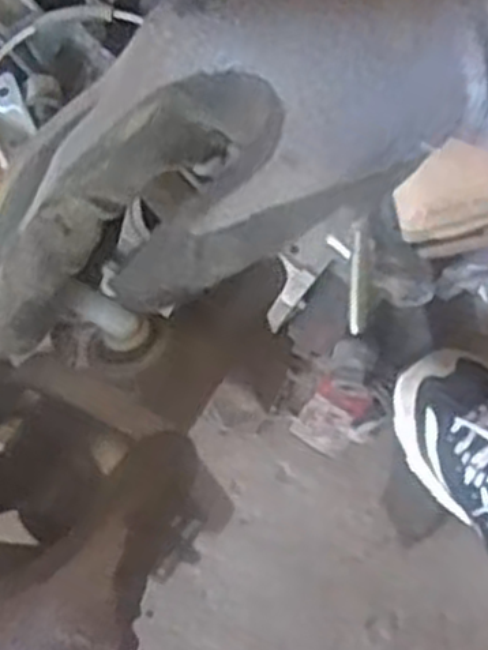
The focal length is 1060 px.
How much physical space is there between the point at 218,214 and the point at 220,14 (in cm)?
4.9

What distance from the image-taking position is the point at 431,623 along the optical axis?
31.84 inches

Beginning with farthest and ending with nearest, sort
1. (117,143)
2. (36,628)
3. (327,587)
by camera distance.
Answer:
(327,587)
(117,143)
(36,628)

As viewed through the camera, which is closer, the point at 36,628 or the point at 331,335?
the point at 36,628

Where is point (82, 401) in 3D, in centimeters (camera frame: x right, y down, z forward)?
(-4.6, 2.2, 29.7)

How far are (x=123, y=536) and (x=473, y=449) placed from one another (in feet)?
1.776

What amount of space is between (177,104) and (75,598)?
0.126 meters

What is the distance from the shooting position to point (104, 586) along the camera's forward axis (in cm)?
25.2

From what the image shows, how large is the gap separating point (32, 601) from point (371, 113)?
146mm

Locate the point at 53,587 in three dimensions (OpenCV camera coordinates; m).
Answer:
(-0.046, 0.063, 0.248)

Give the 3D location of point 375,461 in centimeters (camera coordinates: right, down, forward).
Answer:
(10.4, 10.9, 84.4)

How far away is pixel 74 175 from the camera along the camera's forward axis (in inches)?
10.77

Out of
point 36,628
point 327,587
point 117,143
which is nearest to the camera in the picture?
point 36,628

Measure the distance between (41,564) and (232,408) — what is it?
1.964 ft

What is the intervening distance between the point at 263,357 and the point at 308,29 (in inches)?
4.41

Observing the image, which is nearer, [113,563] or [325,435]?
[113,563]

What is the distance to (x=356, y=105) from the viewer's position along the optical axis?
27.0 centimetres

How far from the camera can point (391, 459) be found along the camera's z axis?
843mm

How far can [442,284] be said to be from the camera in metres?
0.889

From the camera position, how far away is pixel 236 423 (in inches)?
33.51

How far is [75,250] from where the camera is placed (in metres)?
0.282

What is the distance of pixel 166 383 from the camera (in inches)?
11.94
